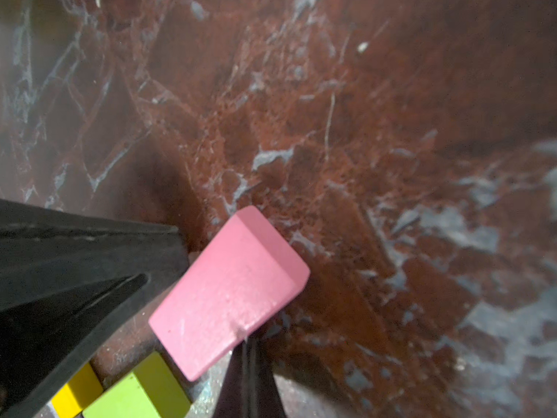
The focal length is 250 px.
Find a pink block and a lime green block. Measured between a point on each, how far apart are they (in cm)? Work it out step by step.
Pink block: at (248, 273), depth ~ 7.6 cm
Lime green block: at (146, 400), depth ~ 10.9 cm
Difference in the image plane ~ 7.6 cm
Depth difference = 10.9 - 7.6 = 3.3 cm
Straight-line distance = sqrt(difference in the image plane**2 + depth difference**2) = sqrt(7.6**2 + 3.3**2) = 8.3 cm
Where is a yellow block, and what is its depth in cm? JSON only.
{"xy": [80, 392], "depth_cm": 14.1}
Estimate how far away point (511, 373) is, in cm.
6.5
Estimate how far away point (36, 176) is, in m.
0.144
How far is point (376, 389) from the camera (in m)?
0.080
